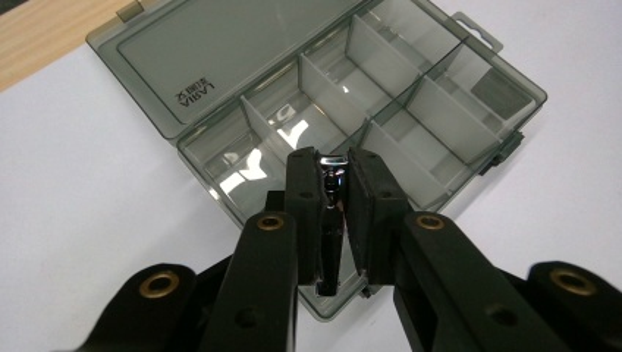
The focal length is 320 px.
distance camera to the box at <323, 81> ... 20.2 centimetres
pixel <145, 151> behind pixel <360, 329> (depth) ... 3.1 centimetres
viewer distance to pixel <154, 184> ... 21.5 centimetres
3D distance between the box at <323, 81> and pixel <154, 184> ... 13.2 centimetres
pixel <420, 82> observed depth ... 20.7 centimetres
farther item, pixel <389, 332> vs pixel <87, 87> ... pixel <87, 87>
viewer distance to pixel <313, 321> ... 19.2 centimetres
